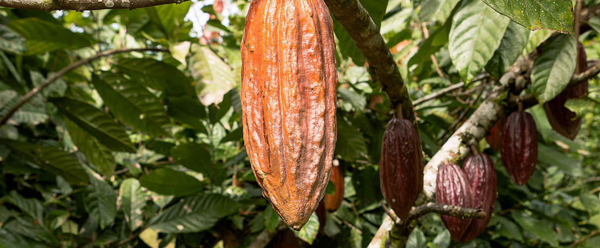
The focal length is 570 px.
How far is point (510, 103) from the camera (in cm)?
121.7
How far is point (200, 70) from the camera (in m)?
1.11
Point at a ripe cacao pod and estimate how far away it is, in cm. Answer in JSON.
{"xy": [401, 166], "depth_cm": 91.4}
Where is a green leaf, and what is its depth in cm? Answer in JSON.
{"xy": [194, 214], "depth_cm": 136.0}
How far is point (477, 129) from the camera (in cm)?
114.8
